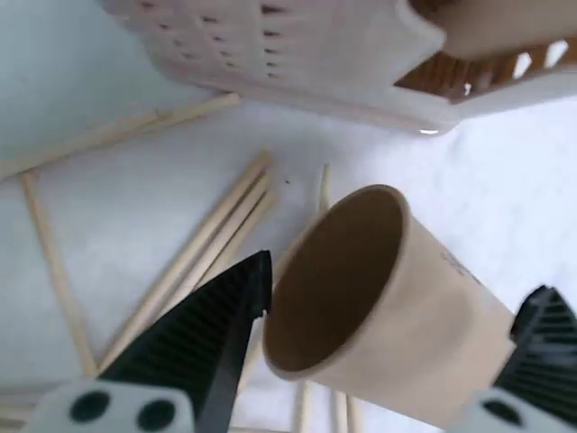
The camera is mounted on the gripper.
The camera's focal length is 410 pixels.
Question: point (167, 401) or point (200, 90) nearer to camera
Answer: Point (167, 401).

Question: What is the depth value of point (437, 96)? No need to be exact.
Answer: 13 cm.

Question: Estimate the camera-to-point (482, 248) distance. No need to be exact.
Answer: 19 cm.

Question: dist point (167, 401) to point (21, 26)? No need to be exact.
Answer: 18 cm.

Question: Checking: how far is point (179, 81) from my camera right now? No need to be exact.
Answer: 18 cm.

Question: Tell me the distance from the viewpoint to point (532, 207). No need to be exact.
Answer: 19 cm.

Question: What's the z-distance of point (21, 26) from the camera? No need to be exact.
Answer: 17 cm.

